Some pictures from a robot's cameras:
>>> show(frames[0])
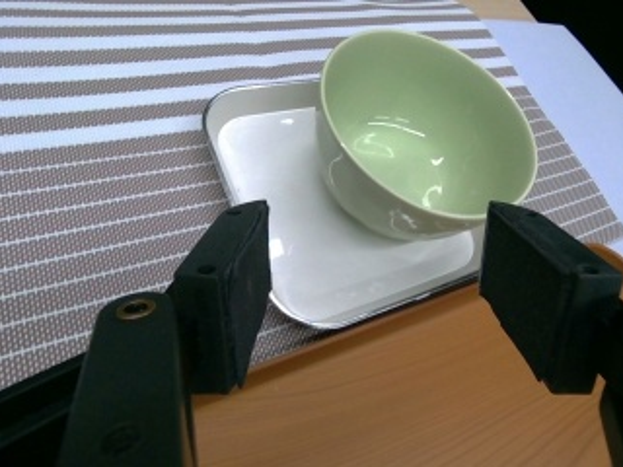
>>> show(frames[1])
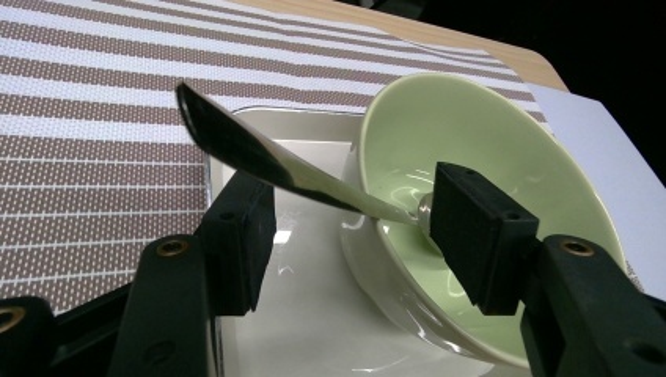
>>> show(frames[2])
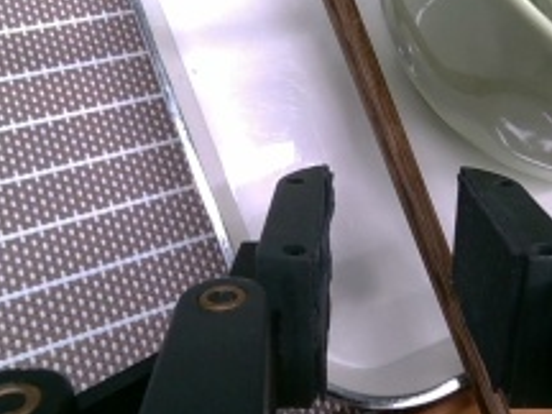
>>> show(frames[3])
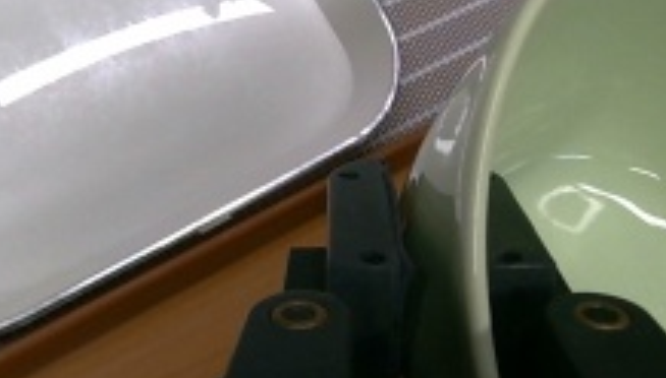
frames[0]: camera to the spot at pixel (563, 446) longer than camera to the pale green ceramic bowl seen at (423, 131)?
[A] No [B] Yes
A
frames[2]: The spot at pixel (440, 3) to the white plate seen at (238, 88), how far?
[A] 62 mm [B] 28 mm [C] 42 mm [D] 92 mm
A
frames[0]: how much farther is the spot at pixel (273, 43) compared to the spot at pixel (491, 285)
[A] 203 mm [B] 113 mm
A
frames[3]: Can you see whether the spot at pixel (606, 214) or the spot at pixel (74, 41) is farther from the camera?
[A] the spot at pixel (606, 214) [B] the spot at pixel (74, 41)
B
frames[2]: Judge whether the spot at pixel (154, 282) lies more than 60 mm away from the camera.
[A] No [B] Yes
B
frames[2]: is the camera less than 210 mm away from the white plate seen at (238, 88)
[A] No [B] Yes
B
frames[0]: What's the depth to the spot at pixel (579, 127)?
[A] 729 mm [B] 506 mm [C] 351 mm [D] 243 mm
C
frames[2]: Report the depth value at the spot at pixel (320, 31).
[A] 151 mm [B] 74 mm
A
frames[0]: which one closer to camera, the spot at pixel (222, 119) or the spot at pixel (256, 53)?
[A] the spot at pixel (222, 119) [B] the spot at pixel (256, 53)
A
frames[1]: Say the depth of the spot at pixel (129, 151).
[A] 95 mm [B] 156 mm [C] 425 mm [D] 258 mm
B
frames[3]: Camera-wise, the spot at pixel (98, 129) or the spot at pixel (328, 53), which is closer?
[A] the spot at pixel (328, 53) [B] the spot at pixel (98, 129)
B
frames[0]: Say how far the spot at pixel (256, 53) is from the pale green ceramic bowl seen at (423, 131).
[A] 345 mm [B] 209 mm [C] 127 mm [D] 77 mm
C
